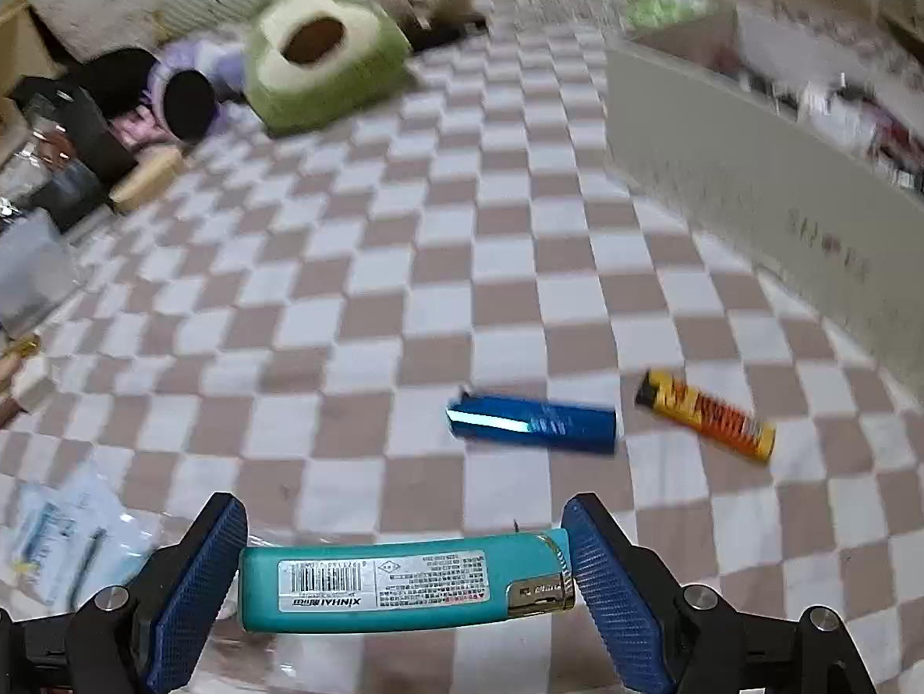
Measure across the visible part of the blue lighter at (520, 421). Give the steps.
True size ≈ 8.1 cm
Edges: (447, 412), (615, 433)
Size in pixels = sqrt((615 - 447)^2 + (433 - 412)^2) = 169 px
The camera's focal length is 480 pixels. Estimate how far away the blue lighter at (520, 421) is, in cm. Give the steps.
Distance = focal length * true size / size in pixels = 480 * 8.1 / 169 = 23.0 cm
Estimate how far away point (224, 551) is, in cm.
10.0
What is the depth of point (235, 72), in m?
0.471
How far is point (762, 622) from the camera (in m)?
0.063
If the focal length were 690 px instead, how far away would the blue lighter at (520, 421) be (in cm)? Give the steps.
Distance = focal length * true size / size in pixels = 690 * 8.1 / 169 = 33.1 cm
